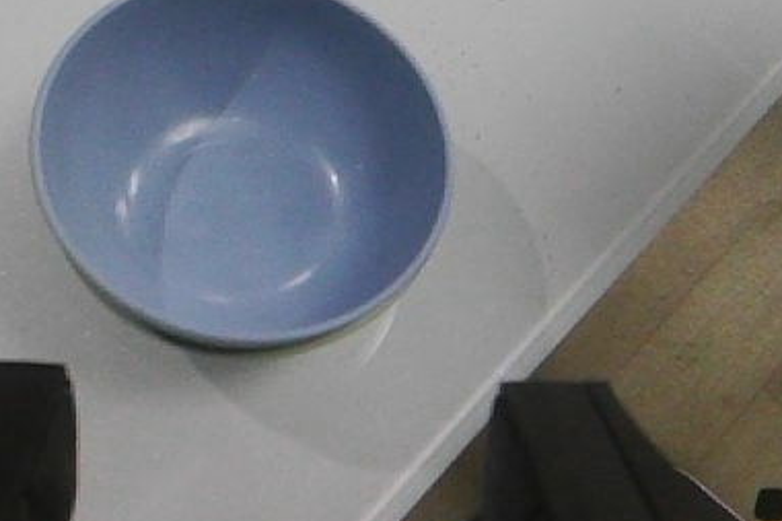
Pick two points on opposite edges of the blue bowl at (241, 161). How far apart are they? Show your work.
Real size ~ 13.0 cm
Edges: (33, 160), (447, 160)
Size in pixels = 447 - 33 = 414 px
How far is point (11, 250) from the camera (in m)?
0.379
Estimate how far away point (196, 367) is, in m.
0.366
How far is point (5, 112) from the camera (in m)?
0.398
